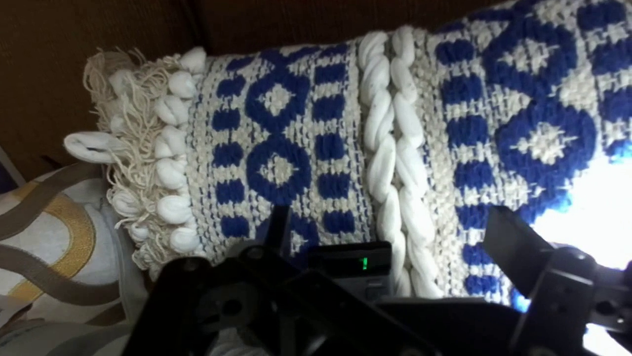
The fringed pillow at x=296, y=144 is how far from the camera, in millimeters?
208 millimeters.

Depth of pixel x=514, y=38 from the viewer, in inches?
6.9 inches.

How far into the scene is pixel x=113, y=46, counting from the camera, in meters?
0.333 meters.

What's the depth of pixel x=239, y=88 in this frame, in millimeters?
221 millimeters.

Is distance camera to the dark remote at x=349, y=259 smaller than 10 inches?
Yes.

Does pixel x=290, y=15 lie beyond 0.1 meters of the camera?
Yes.

